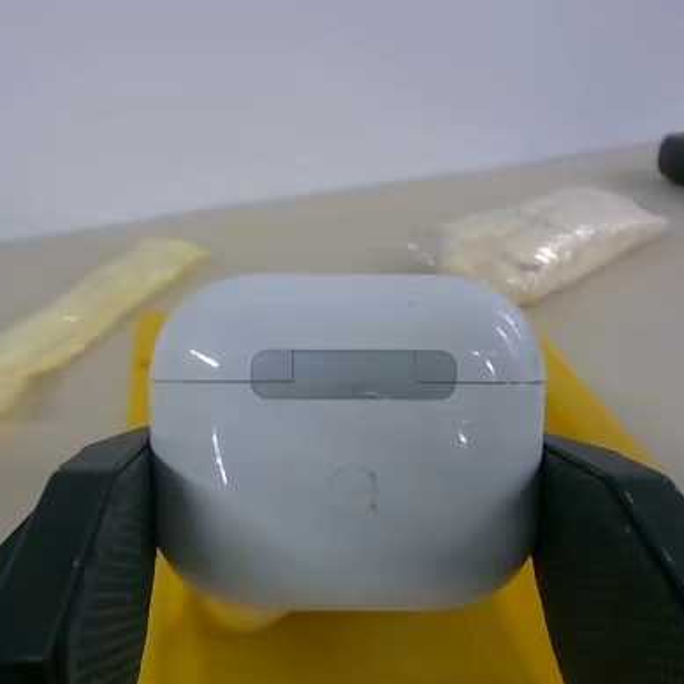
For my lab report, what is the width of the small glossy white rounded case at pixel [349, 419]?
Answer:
2.0 inches
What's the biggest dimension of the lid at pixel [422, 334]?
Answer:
1.9 inches
